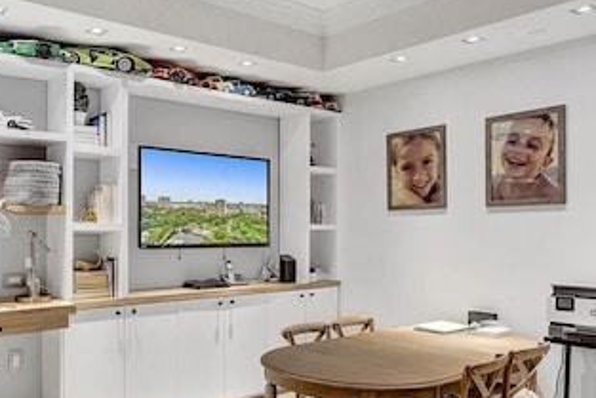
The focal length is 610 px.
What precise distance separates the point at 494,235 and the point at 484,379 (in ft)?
5.63

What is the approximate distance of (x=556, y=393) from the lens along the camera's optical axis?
4.08 metres

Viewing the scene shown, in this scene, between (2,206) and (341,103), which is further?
(341,103)

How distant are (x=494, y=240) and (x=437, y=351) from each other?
4.38 ft

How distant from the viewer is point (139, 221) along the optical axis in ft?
14.0

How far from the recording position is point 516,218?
4.32 m

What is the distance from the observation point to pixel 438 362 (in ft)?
10.1

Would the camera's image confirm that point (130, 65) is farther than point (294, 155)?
No

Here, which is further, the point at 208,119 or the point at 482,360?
the point at 208,119

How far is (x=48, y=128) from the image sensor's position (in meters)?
3.83

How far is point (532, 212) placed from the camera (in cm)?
424

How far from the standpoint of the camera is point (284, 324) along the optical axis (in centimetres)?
485

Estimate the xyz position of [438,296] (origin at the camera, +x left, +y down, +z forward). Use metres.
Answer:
(-1.01, 0.72, 4.69)

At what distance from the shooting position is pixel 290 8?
4305 mm

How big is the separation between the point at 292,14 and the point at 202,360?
2491 mm

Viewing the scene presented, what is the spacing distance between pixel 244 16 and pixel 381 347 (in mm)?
2280

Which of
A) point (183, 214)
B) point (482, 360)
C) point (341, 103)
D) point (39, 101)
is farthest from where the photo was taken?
point (341, 103)

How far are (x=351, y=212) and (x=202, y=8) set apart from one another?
2192 millimetres

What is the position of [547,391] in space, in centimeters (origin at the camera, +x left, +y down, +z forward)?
(-155, 123, 412)

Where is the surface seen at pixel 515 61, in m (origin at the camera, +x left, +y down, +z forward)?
(-1.38, -0.88, 4.36)

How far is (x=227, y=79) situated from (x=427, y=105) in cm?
150

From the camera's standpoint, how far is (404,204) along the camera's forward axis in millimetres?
4907

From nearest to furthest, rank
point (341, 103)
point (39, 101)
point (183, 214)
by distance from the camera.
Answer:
point (39, 101), point (183, 214), point (341, 103)
